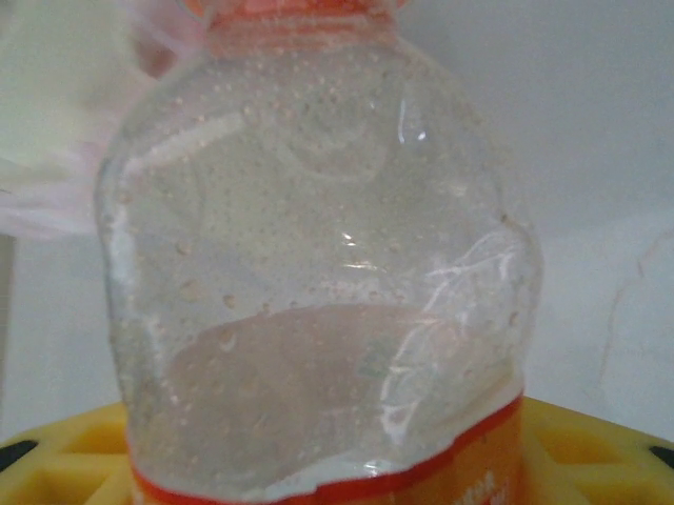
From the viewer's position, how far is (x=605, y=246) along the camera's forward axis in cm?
28.7

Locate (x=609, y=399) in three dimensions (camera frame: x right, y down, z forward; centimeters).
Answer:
(17.9, 9.6, 26.8)

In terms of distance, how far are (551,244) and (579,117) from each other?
102mm

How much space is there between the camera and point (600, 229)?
291 mm

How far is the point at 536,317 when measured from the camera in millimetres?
298

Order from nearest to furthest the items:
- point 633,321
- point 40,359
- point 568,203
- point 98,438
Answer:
point 98,438, point 633,321, point 568,203, point 40,359

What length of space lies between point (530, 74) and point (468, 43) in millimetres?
68

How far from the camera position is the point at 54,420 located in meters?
0.558

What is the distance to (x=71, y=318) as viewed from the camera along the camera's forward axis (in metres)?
0.590

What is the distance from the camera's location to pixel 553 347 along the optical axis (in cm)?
29.0

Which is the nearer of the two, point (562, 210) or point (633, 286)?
point (633, 286)

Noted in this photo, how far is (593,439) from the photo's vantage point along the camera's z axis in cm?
6.7

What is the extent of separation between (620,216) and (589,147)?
57 mm

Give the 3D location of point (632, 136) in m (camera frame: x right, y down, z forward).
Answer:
(0.213, -0.083, 0.293)

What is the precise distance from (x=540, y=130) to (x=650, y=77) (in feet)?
0.253

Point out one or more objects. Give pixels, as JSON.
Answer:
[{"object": "clear orange-capped plastic bottle", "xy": [316, 316]}]

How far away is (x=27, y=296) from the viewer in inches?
26.10
